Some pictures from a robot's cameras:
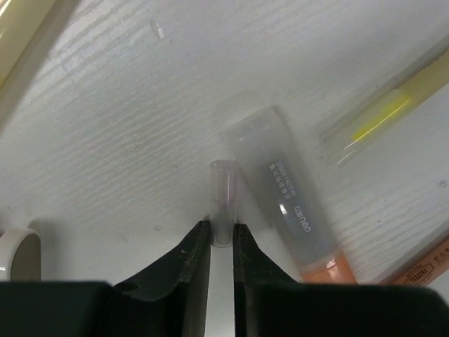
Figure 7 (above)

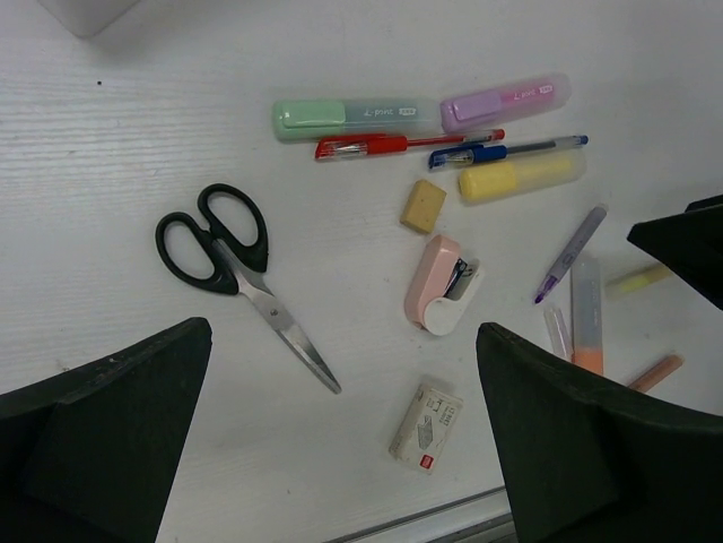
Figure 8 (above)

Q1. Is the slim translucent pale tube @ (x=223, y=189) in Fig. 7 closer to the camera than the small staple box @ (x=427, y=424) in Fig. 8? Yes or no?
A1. yes

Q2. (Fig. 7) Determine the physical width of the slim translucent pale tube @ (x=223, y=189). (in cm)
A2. 1.2

